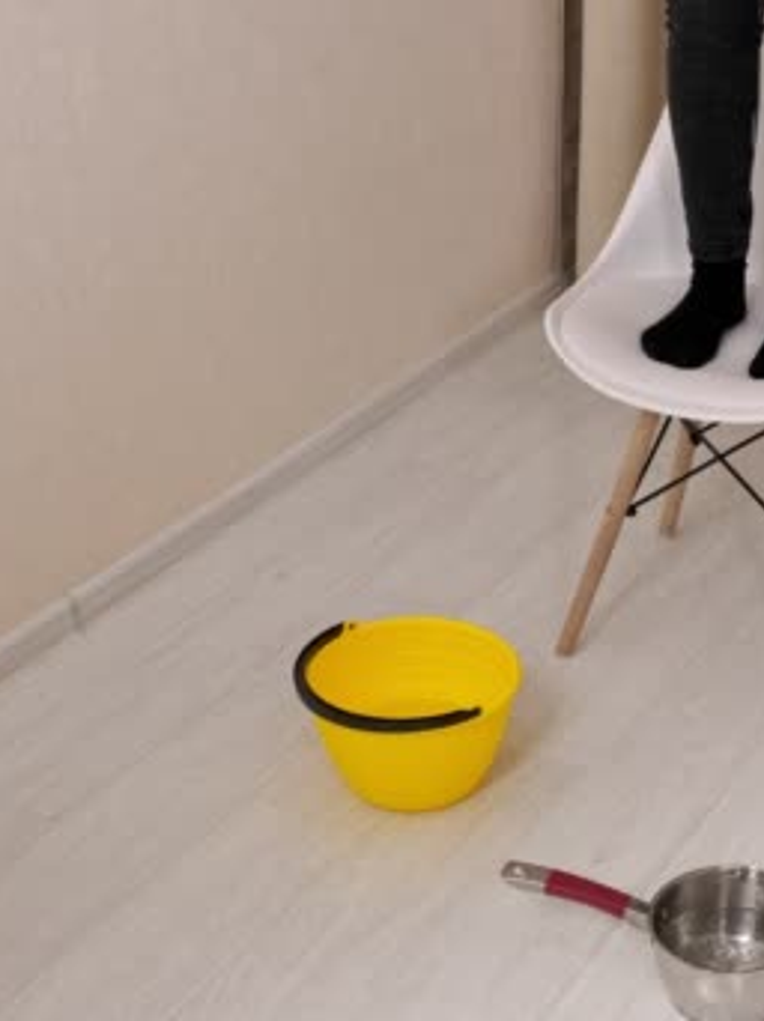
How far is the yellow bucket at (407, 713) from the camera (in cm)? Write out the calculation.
Endpoints: (292, 679), (523, 679)
Real span: about 23.8 cm
Apparent span = 523 - 292 = 231 px
Focal length: about 2030 px
Depth = focal length * real span / apparent span = 2030 * 23.8 / 231 = 209.2 cm
